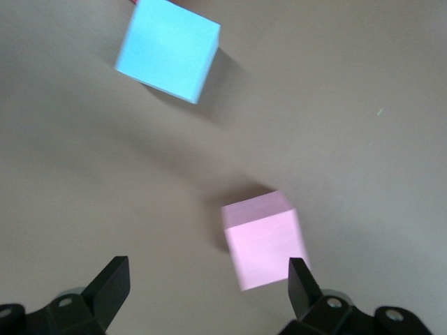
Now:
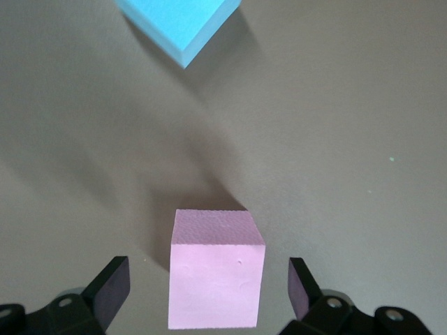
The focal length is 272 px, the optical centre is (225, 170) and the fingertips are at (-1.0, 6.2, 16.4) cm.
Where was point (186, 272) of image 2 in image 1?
[242, 246]
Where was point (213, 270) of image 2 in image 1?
[261, 239]
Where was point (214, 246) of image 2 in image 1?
[256, 222]
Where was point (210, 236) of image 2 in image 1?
[251, 216]
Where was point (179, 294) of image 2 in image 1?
[242, 263]
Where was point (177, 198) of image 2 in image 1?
[220, 198]
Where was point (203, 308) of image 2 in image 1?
[263, 268]
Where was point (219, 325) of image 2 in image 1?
[279, 278]
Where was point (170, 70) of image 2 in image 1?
[185, 108]
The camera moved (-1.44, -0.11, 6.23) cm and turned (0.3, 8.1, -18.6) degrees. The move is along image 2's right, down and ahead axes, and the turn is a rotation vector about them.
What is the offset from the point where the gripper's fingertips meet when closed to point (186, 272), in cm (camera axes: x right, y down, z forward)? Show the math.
Same point in image 1: (242, 246)
Lens distortion: small
Without the rotation = (242, 246) rotated by (-0.3, -8.1, 18.6) degrees = (179, 243)
Shift in y = 243 - 272 = -29 px
Pixels from centre = 243 - 170 = 73 px
Depth = (focal length · move down - pixels from centre · move ahead) / shift = (272 · (-0.11) - 73 · 6.23) / (-29) = (-29.92 - 454.79) / (-29) = -484.71 / (-29) = 16.7 cm
Right of the camera = (x - centre x) · depth / focal length = (186 - 225) · 16.7 / 272 = -2.4 cm
Down from the camera = (y - centre y) · depth / focal length = (272 - 170) · 16.7 / 272 = 6.3 cm
Offset = (right, down, depth) - fingertips = (-2.4, 6.3, 16.7) - (-1.0, 6.2, 16.4) = (-1.4, 0.1, 0.3) cm
If I closed now, would that point be between the fingertips? yes
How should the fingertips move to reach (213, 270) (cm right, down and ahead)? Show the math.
Same point in image 1: (261, 239)
Lens distortion: small
Without the rotation = (261, 239) rotated by (-0.3, -8.1, 18.6) degrees = (199, 242)
Shift in y = 242 - 270 = -28 px
Pixels from centre = 242 - 170 = 72 px
Depth = (focal length · move down - pixels from centre · move ahead) / shift = (272 · (-0.11) - 72 · 6.23) / (-28) = (-29.92 - 448.56) / (-28) = -478.48 / (-28) = 17.1 cm
Right of the camera = (x - centre x) · depth / focal length = (213 - 225) · 17.1 / 272 = -0.8 cm
Down from the camera = (y - centre y) · depth / focal length = (270 - 170) · 17.1 / 272 = 6.3 cm
Offset = (right, down, depth) - fingertips = (-0.8, 6.3, 17.1) - (-1.0, 6.2, 16.4) = (0.2, 0.1, 0.7) cm
If I closed now, would that point be between the fingertips? maybe
